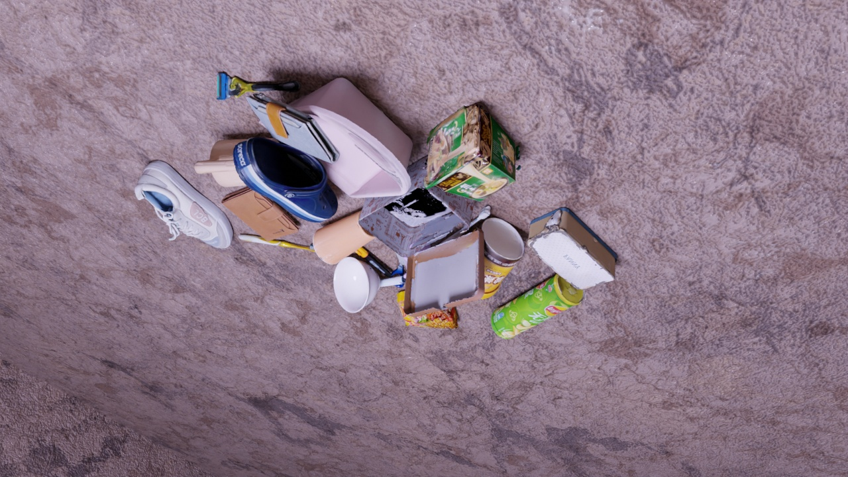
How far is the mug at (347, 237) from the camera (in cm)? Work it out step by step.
Edge pixels: (315, 253), (362, 227)
Real size across the view ≈ 10.3 cm
Apparent size = √((362 − 315)² + (253 − 227)²) = 54 px
Focal length ≈ 610 px
Depth = focal length × real size ÷ apparent size = 610 × 10.3 ÷ 54 = 116.4 cm
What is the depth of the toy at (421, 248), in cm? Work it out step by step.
Edge pixels: (438, 239), (403, 276)
Real size across the view ≈ 10.2 cm
Apparent size = √((438 − 403)² + (276 − 239)²) = 51 px
Depth = focal length × real size ÷ apparent size = 610 × 10.2 ÷ 51 = 122.0 cm
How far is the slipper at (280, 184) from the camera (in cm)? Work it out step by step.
Edge pixels: (236, 145), (337, 207)
Real size across the view ≈ 19.9 cm
Apparent size = √((337 − 236)² + (207 − 145)²) = 119 px
Depth = focal length × real size ÷ apparent size = 610 × 19.9 ÷ 119 = 102.0 cm
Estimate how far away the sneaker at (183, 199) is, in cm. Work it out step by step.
Edge pixels: (143, 171), (229, 246)
Real size across the view ≈ 23.2 cm
Apparent size = √((229 − 143)² + (246 − 171)²) = 114 px
Depth = focal length × real size ÷ apparent size = 610 × 23.2 ÷ 114 = 124.1 cm
